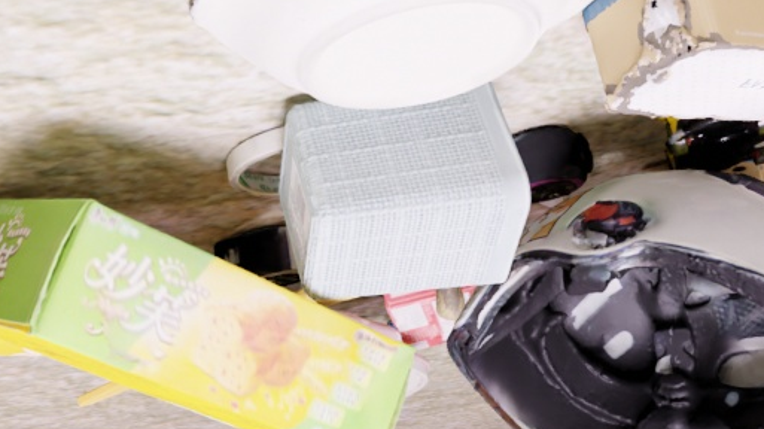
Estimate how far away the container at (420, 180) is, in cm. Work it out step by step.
Edges: (278, 192), (531, 192)
Physical size ≈ 13.5 cm
Size in pixels = 531 - 278 = 253 px
Focal length ≈ 1370 px
Depth = focal length · physical size / size in pixels = 1370 · 13.5 / 253 = 73.1 cm
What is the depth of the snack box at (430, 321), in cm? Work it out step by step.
Edges: (383, 299), (476, 289)
Physical size ≈ 7.6 cm
Size in pixels = √((476 - 383)² + (299 - 289)²) = 94 px
Depth = focal length · physical size / size in pixels = 1370 · 7.6 / 94 = 110.8 cm
